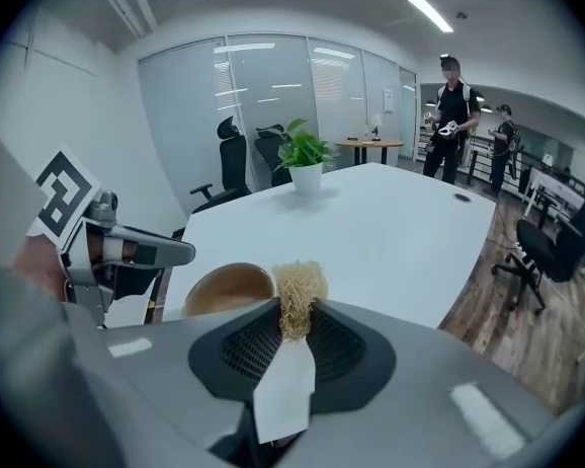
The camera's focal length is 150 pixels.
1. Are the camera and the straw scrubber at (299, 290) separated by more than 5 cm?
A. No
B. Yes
B. Yes
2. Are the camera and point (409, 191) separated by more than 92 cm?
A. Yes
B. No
B. No
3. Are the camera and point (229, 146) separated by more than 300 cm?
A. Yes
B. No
B. No
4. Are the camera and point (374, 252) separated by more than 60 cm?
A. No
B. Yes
A. No
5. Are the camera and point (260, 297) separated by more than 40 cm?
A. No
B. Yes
A. No
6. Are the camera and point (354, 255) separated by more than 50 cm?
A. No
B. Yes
A. No
